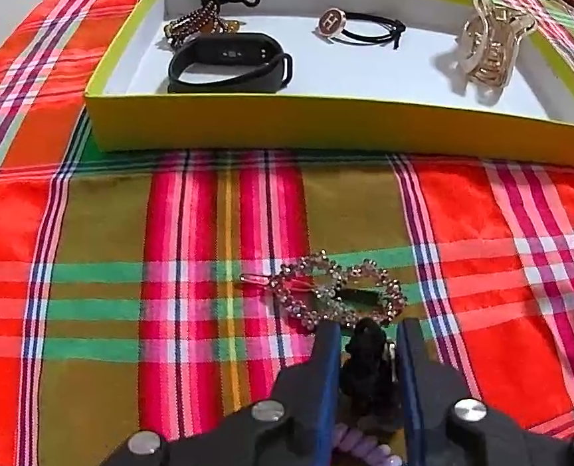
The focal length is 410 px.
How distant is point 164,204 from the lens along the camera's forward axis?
6.63 inches

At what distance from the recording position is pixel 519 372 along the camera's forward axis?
0.131 m

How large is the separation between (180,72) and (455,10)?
20.6cm

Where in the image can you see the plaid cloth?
[7, 275]

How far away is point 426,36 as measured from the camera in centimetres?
26.1

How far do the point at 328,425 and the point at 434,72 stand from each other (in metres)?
0.228

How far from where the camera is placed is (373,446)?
117mm

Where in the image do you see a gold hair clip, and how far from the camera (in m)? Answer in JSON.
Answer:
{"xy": [492, 53], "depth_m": 0.208}

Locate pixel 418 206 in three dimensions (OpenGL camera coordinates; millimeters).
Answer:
(57, 11, -171)

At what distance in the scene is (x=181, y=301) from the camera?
14.7cm

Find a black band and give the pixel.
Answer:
[230, 73]

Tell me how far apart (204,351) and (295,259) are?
49 mm

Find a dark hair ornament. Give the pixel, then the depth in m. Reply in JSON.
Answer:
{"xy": [366, 362], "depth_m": 0.116}

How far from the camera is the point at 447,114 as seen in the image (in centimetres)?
16.6

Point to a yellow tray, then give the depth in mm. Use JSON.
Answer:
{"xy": [346, 126], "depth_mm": 174}

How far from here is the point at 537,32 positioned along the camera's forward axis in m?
0.235

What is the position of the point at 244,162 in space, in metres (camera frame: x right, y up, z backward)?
(-0.020, 0.032, -0.183)

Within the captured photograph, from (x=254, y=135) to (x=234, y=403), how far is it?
112 millimetres

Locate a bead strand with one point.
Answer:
[193,23]

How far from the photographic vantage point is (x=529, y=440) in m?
0.062

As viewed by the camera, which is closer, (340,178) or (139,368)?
(139,368)

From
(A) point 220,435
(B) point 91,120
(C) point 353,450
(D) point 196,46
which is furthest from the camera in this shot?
(D) point 196,46

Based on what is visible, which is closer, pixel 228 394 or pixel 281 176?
pixel 228 394
